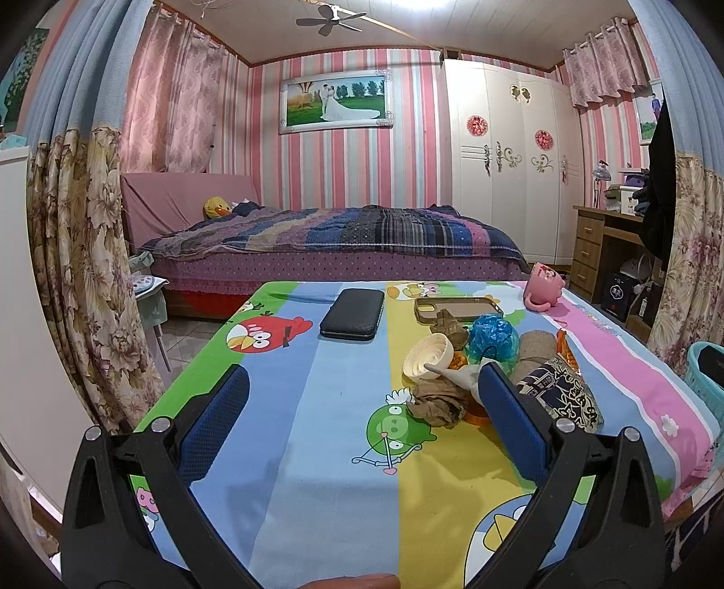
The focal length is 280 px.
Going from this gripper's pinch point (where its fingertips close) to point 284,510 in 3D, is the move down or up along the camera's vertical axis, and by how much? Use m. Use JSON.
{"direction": "down", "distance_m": 0.125}

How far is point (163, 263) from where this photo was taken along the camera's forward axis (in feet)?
4.466

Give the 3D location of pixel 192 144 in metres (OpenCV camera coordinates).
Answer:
(-1.522, -1.292, 1.939)

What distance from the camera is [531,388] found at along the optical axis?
0.637 ft

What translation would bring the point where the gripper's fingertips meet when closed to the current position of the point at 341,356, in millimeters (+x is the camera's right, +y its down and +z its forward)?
(-26, 52, 221)

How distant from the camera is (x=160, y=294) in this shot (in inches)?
32.48

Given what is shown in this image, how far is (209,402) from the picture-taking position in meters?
0.077

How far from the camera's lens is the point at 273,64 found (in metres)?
2.593

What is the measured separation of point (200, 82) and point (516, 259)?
287.1cm

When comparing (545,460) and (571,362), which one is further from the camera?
(571,362)

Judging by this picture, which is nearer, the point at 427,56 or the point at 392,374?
the point at 392,374

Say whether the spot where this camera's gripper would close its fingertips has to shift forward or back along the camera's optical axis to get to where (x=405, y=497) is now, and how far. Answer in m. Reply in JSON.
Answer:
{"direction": "forward", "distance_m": 0.031}

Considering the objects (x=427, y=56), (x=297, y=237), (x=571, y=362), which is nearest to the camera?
(x=571, y=362)

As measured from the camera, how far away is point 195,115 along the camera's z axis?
183.4 centimetres

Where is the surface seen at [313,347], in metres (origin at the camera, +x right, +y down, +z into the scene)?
(-0.066, 0.080, 0.371)

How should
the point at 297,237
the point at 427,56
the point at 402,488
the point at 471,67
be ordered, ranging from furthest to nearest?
1. the point at 427,56
2. the point at 471,67
3. the point at 297,237
4. the point at 402,488

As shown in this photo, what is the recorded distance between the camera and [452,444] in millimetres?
208

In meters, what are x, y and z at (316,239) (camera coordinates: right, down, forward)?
(-0.212, -0.228, 1.282)

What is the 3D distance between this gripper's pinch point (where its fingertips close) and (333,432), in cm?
14.0

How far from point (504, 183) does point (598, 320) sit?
7.847 ft

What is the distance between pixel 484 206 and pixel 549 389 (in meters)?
2.578

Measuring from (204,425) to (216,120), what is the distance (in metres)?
3.199

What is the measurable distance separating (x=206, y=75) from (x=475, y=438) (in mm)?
3085

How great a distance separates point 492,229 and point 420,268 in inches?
17.52

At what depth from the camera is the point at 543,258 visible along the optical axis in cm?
247.4

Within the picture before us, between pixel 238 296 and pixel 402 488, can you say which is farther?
pixel 238 296

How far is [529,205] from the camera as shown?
92.12 inches
